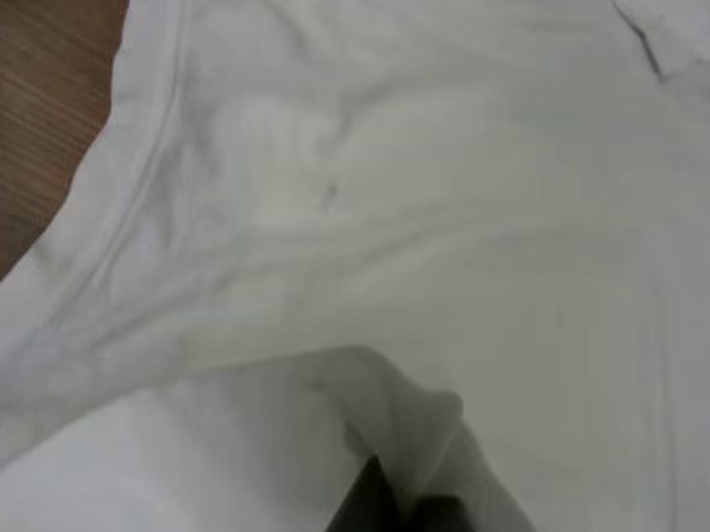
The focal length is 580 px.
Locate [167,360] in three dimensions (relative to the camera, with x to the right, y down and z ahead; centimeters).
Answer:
(-6.5, 3.4, 21.0)

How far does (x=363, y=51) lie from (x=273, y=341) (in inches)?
4.87

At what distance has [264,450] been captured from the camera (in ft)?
0.70

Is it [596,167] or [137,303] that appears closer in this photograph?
[137,303]

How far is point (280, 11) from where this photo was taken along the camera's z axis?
0.23 metres

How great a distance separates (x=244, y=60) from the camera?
0.23 metres

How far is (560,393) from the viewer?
10.29 inches

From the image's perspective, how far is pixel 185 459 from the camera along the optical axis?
0.20 metres

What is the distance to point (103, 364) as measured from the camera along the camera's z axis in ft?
0.67

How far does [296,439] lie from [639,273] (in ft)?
0.61

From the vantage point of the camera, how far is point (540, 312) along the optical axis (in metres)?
0.26

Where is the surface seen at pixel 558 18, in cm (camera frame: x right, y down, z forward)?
(9.9, -12.0, 27.5)

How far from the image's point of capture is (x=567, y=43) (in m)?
0.28

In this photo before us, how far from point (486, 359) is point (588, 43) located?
164 mm

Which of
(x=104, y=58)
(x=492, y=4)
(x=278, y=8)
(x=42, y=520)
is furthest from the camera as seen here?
(x=492, y=4)

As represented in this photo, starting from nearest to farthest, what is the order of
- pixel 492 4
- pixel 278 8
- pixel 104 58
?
pixel 104 58, pixel 278 8, pixel 492 4

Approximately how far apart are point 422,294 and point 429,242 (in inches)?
0.88

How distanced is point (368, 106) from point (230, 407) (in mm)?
130

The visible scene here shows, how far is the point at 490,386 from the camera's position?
0.821 feet

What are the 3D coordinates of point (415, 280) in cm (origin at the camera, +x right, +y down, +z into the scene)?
(2.6, 0.6, 24.3)

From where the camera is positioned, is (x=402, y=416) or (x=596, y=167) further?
(x=596, y=167)

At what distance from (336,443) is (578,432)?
4.73 inches

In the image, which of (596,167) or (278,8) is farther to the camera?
(596,167)
